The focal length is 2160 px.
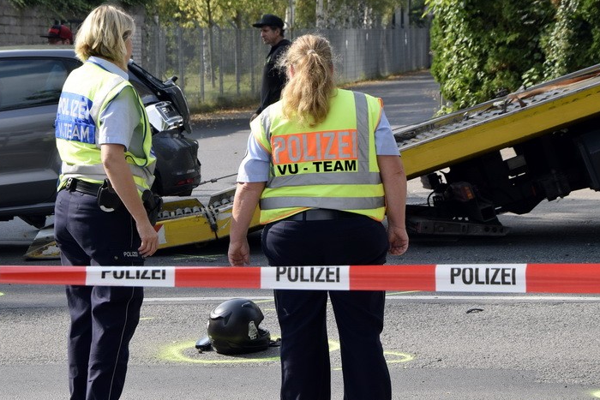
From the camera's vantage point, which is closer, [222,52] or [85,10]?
[85,10]

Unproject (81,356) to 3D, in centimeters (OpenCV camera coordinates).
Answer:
(-91, 66, 901)

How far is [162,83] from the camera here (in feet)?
61.2

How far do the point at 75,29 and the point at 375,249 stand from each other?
34.8 metres

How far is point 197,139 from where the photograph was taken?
131 ft

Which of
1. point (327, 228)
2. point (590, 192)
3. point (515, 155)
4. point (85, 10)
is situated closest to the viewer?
point (327, 228)

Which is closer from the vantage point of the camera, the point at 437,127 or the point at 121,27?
the point at 121,27

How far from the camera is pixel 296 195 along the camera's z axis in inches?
326

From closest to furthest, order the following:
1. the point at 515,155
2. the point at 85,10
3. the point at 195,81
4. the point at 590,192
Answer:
the point at 515,155 → the point at 590,192 → the point at 85,10 → the point at 195,81

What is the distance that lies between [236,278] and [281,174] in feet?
2.41

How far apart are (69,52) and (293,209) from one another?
32.4 feet

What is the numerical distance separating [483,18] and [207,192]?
7674mm

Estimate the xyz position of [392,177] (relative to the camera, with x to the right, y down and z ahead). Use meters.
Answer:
(0.36, -0.09, 8.38)

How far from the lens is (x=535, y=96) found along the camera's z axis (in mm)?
18057

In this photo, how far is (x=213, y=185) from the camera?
27.5 metres

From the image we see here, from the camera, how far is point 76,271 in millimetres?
8745

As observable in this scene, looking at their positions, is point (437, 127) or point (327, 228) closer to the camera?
point (327, 228)

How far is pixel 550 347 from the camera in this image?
11684 mm

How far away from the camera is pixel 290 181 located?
8314mm

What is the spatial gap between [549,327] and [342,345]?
436 centimetres

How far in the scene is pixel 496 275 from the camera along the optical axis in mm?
8441

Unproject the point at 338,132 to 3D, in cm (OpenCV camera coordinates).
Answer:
(15, -26, 822)

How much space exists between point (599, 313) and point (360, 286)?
17.4ft
